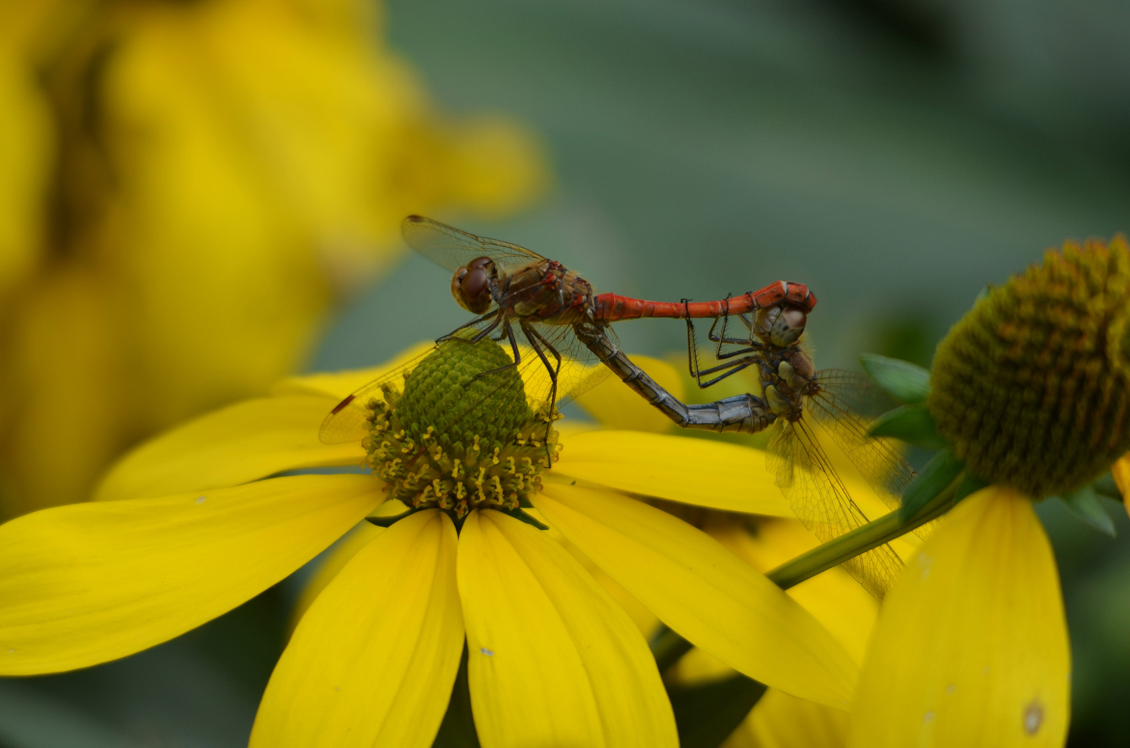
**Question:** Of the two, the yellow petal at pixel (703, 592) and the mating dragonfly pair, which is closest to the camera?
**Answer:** Going with the yellow petal.

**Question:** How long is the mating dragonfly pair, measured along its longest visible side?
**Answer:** Best guess, 6.8 centimetres.

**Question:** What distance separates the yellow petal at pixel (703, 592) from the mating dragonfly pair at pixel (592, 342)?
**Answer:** That's roughly 4.5 centimetres.

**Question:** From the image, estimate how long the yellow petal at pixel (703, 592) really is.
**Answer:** Roughly 3.7 centimetres.

